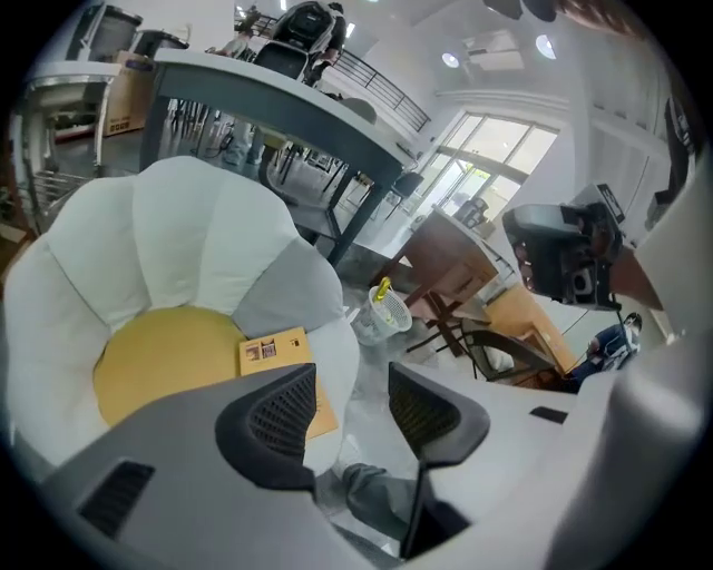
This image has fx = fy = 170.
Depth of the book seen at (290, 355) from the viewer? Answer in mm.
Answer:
~415mm.
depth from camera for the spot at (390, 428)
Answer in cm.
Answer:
~67.7cm.
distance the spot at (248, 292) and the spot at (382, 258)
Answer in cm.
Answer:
~100.2cm.
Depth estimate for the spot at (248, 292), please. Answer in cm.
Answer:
~45.3cm.
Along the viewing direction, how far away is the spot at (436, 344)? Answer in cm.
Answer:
~142.5cm.
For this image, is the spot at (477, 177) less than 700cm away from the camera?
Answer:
Yep.
